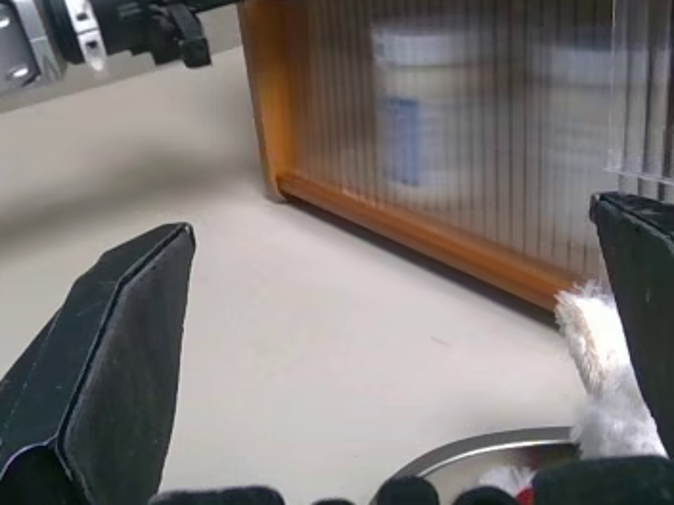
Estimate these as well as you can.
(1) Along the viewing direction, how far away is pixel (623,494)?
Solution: Roughly 6 cm.
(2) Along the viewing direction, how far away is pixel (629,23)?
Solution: Roughly 24 cm.
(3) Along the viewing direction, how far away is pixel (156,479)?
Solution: Roughly 9 cm.
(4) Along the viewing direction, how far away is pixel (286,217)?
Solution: Roughly 44 cm.
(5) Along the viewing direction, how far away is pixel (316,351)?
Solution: Roughly 31 cm.
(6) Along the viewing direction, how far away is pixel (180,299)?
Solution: Roughly 10 cm.
